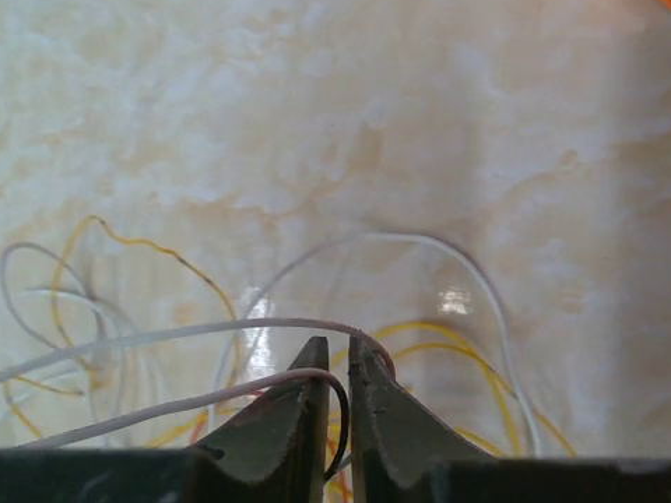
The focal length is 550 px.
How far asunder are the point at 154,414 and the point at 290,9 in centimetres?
19.3

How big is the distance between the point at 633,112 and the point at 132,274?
0.738 feet

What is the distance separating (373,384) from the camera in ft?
0.34

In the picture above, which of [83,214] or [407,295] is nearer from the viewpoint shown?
[407,295]

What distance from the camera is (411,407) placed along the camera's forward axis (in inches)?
3.69

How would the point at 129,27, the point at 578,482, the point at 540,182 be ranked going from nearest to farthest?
the point at 578,482
the point at 540,182
the point at 129,27

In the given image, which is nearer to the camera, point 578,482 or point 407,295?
point 578,482

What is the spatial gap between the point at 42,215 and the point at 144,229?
0.07 metres

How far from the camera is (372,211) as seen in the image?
0.22m

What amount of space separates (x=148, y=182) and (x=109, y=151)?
30mm

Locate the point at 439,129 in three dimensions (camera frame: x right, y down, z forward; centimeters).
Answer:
(4.1, -4.8, 21.5)

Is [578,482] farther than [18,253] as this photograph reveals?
No

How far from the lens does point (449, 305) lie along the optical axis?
0.21 m

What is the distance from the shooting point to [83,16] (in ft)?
0.95

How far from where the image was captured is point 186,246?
25.6 centimetres

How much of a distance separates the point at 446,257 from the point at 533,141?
53 mm

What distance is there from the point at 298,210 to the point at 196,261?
56 millimetres

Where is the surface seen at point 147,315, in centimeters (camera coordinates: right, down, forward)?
(-8.9, 3.0, 26.1)

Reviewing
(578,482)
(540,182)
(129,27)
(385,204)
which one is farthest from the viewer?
(129,27)

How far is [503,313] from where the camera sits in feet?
0.66

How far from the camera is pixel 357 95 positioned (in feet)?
0.75

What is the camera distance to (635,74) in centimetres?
19.0

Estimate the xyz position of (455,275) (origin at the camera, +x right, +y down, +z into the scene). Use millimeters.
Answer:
(46, 9, 209)
